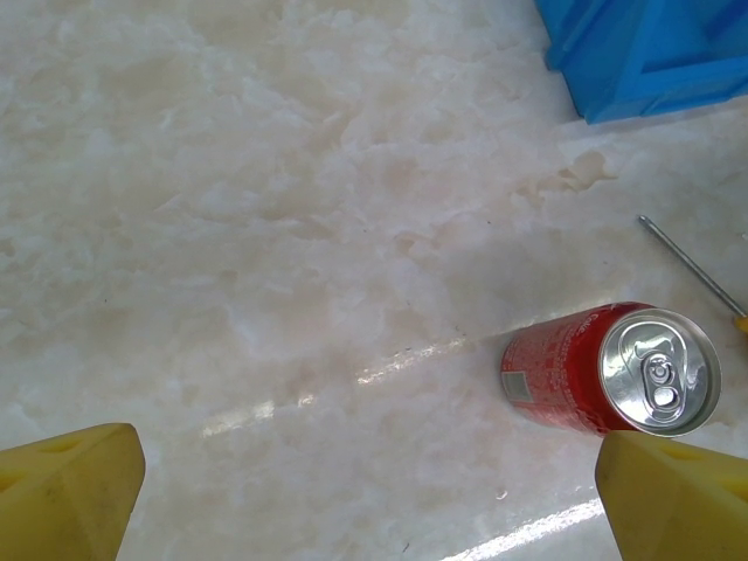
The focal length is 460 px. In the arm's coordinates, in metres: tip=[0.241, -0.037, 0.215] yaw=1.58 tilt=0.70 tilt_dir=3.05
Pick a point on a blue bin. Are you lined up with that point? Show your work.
Blue bin: pixel (632, 57)
Spot straight below the gripper: (341, 416)
Gap right in the image ≈ 0.168 m
Gap up in the image ≈ 0.210 m
Image right, in the arm's axes = (cos(yaw), sin(yaw)) = (cos(1.58), sin(1.58)) = (-0.009, 1.000)
Image up, in the arm's axes = (-sin(yaw), cos(yaw)) = (-1.000, -0.009)
Move = gap right × image right + gap up × image up = 0.168 × (-0.009, 1.000) + 0.210 × (-1.000, -0.009) = (-0.212, 0.166) m
Goal = tip + move = (0.241, -0.037) + (-0.212, 0.166) = (0.029, 0.129) m
Length of the move = √((-0.212)² + 0.166²) = 0.269 m
Lined up (within 0.02 m)? 0.269 ≥ 0.02, so no
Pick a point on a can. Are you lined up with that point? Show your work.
Can: pixel (627, 365)
Spot straight below the gripper: (341, 416)
Gap right in the image ≈ 0.118 m
Gap up in the image ≈ 0.026 m
Image right, in the arm's axes = (cos(yaw), sin(yaw)) = (cos(1.58), sin(1.58)) = (-0.009, 1.000)
Image up, in the arm's axes = (-sin(yaw), cos(yaw)) = (-1.000, -0.009)
Move = gap right × image right + gap up × image up = 0.118 × (-0.009, 1.000) + 0.026 × (-1.000, -0.009) = (-0.027, 0.118) m
Goal = tip + move = (0.241, -0.037) + (-0.027, 0.118) = (0.214, 0.081) m
Length of the move = √((-0.027)² + 0.118²) = 0.121 m
Lined up (within 0.02 m)? 0.121 ≥ 0.02, so no
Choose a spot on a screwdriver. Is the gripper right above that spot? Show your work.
Screwdriver: pixel (741, 321)
Spot straight below the gripper: (341, 416)
Gap right in the image ≈ 0.272 m
Gap up in the image ≈ 0.064 m
Image right, in the arm's axes = (cos(yaw), sin(yaw)) = (cos(1.58), sin(1.58)) = (-0.009, 1.000)
Image up, in the arm's axes = (-sin(yaw), cos(yaw)) = (-1.000, -0.009)
Move = gap right × image right + gap up × image up = 0.272 × (-0.009, 1.000) + 0.064 × (-1.000, -0.009) = (-0.066, 0.271) m
Goal = tip + move = (0.241, -0.037) + (-0.066, 0.271) = (0.175, 0.234) m
Length of the move = √((-0.066)² + 0.271²) = 0.279 m
Lined up (within 0.02 m)? 0.279 ≥ 0.02, so no
